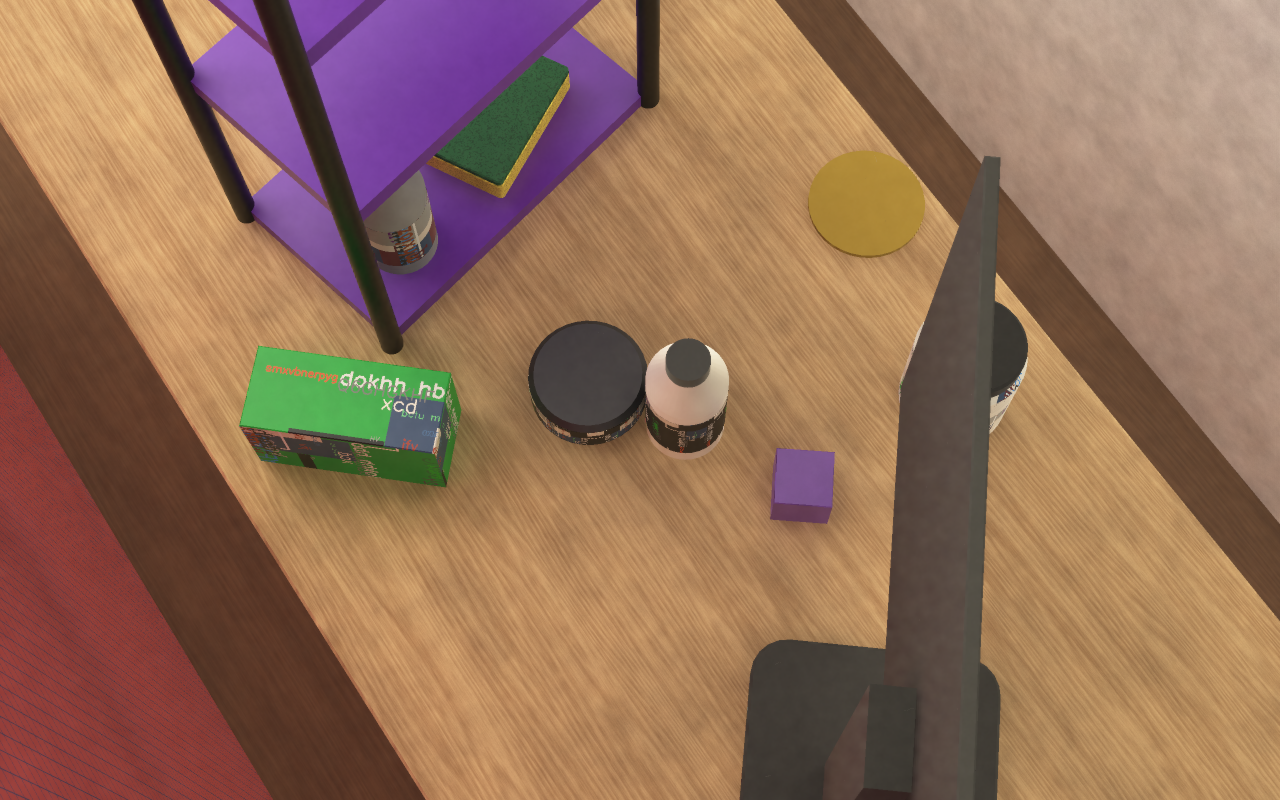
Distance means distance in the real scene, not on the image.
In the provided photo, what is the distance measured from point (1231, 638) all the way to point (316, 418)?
0.645m

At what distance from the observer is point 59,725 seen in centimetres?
101.5

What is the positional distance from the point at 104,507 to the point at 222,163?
766 mm

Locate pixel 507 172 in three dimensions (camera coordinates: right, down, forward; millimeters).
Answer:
(-97, -166, 1353)

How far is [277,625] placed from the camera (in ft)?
6.266

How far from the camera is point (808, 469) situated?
1.275 m

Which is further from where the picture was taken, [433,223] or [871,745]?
[433,223]

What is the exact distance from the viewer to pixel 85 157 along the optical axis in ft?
4.612

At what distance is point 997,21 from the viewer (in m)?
1.869

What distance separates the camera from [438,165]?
137.5 centimetres

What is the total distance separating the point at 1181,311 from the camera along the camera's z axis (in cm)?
187.1

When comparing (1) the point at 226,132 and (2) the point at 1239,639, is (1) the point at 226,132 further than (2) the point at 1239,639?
Yes

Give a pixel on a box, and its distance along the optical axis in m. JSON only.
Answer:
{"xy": [351, 416], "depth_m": 1.251}

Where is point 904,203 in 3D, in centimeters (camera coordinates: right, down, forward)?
(19.8, -14.7, 138.4)

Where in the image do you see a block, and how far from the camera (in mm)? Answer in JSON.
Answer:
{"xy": [802, 485], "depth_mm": 1271}

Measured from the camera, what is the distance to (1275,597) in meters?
1.914

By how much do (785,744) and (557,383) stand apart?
0.968 ft

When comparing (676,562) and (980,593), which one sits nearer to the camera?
(980,593)

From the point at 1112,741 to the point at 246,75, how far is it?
0.725m
